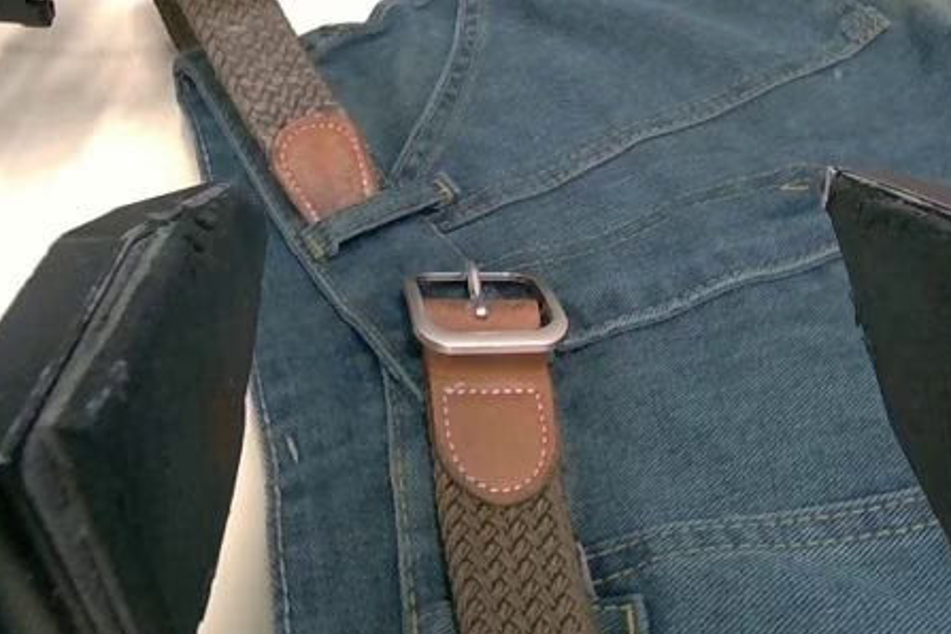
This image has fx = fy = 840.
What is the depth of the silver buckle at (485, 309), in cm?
22.5
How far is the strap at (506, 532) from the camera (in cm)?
18.8
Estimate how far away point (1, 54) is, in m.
0.388
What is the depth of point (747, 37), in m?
0.344
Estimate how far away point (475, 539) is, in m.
0.183
